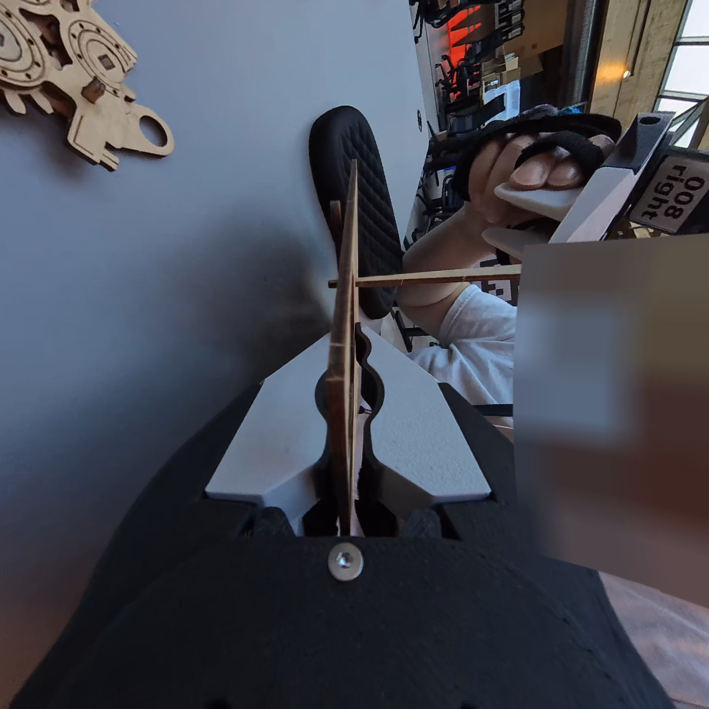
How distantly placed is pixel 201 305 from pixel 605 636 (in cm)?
15.6

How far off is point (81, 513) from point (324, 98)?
0.30 m

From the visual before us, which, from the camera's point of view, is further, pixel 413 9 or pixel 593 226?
pixel 413 9

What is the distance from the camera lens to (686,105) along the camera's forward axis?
15.326 ft

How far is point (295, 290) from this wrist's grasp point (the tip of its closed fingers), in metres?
0.07

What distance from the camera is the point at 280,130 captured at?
0.19m

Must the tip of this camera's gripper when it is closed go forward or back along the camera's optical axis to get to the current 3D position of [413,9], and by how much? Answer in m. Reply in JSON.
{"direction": "forward", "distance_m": 3.164}

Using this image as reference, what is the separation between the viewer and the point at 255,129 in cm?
16.9

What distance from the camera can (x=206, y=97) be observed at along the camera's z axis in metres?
0.14

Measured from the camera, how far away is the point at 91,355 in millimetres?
99

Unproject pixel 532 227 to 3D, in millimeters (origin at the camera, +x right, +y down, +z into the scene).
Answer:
(114, -81, 190)

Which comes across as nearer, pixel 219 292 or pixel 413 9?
pixel 219 292

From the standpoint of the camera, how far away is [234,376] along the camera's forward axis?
0.501 ft

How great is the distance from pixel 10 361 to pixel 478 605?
0.12 m

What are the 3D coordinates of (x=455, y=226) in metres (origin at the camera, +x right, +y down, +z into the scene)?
(0.109, -0.139, 0.323)

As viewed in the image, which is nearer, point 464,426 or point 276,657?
point 276,657

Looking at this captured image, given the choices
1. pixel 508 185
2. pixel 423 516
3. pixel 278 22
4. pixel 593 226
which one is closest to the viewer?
pixel 423 516

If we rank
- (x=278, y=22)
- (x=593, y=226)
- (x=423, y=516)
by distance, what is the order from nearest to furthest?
(x=423, y=516), (x=593, y=226), (x=278, y=22)

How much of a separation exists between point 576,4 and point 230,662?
24.599 feet

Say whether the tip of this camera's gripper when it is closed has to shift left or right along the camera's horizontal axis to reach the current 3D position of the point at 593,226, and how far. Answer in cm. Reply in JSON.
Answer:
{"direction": "right", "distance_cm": 10.6}

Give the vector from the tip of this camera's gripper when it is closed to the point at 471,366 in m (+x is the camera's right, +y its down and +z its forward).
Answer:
(0.160, 0.030, 0.254)

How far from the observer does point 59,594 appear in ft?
0.30

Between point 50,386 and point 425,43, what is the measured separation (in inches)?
219.11

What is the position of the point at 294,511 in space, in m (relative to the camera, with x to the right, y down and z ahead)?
(-0.014, 0.037, 0.071)

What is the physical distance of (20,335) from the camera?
84 mm

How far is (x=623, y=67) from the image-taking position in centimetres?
476.4

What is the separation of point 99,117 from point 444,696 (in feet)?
0.51
